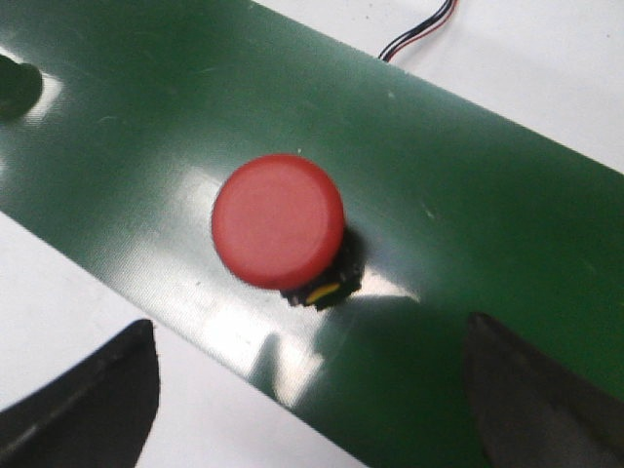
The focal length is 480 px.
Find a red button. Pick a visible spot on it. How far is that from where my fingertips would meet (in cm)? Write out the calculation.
Where the fingertips would meet: at (320, 354), depth ≈ 11.7 cm
Red button: at (278, 216), depth ≈ 12.4 cm
Ahead = object depth - fingertip depth = 12.4 - 11.7 = 0.7 cm
Right of the fingertips ≈ -1.1 cm
Down from the fingertips ≈ -3.3 cm
Total distance = sqrt(ahead^2 + right^2 + down^2) = sqrt(0.7^2 + (-1.1)^2 + (-3.3)^2) = 3.5 cm
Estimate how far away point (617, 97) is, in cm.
26.7
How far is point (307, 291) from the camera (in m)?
0.165
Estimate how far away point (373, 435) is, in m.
0.186
